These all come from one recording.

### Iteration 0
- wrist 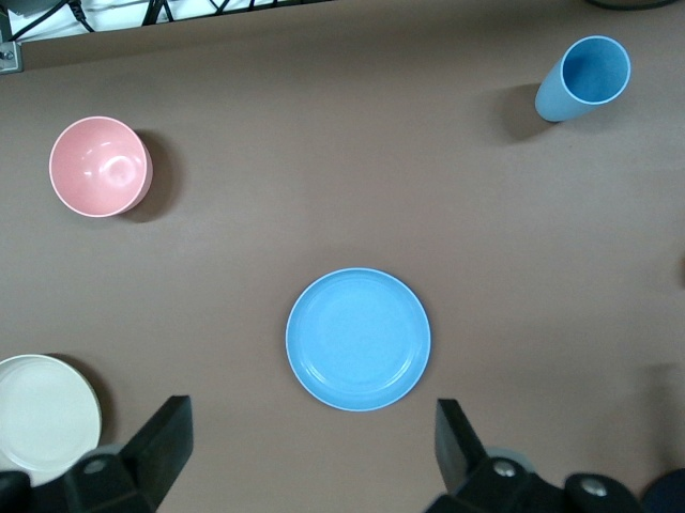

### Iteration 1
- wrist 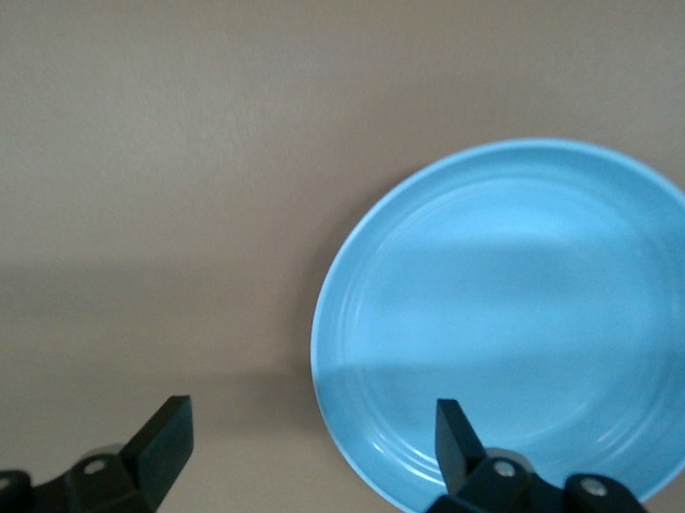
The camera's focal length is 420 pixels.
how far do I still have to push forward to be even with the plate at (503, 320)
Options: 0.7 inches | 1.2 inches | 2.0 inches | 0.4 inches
2.0 inches
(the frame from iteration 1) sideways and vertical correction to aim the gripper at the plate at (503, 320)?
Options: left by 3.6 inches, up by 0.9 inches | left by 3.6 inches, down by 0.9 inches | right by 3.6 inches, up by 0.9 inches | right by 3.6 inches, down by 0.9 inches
right by 3.6 inches, up by 0.9 inches
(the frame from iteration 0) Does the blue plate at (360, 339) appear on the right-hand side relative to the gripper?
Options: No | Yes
Yes
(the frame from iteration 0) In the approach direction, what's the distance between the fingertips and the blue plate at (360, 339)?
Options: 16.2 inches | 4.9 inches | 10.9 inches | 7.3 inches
16.2 inches
